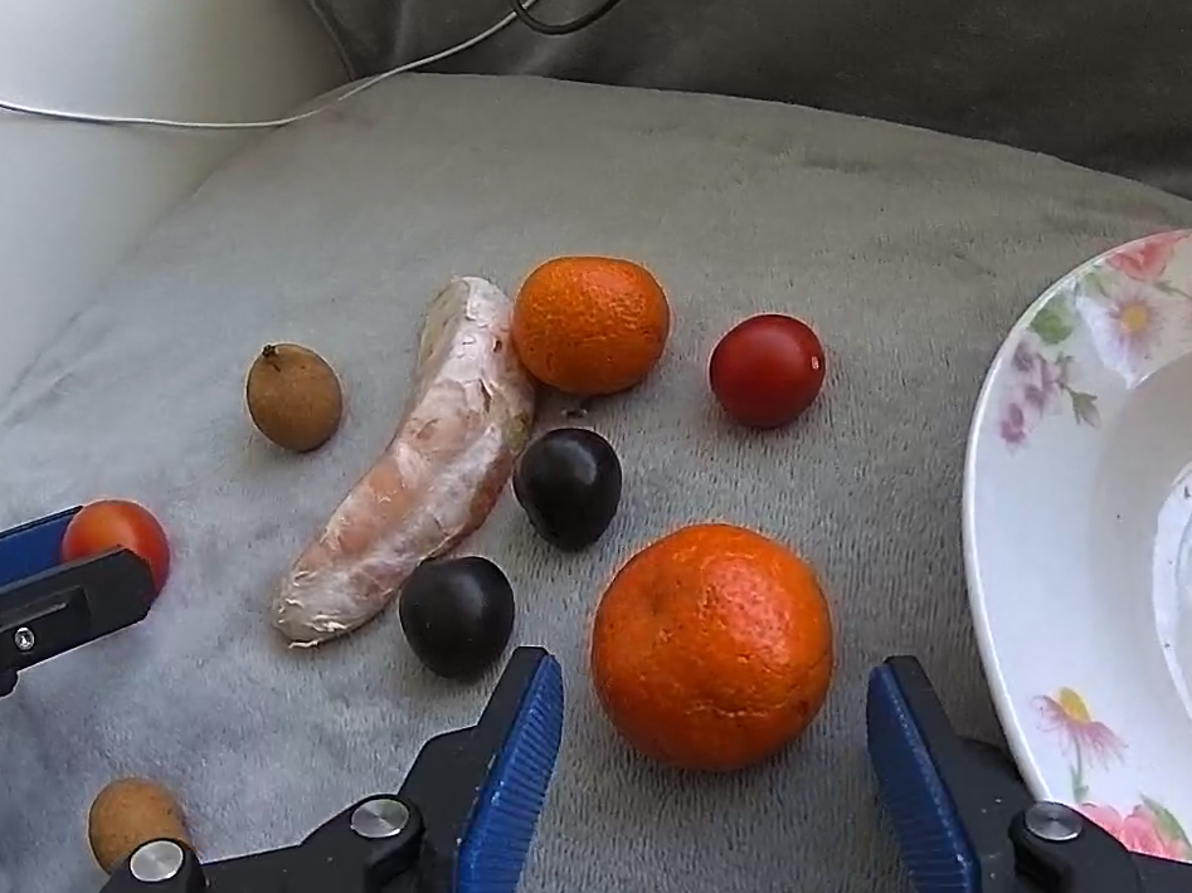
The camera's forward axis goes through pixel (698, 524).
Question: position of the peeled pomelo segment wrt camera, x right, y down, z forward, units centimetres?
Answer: [-6.0, -0.3, 16.0]

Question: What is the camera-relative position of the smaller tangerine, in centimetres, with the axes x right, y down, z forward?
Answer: [-2.5, -3.3, 16.9]

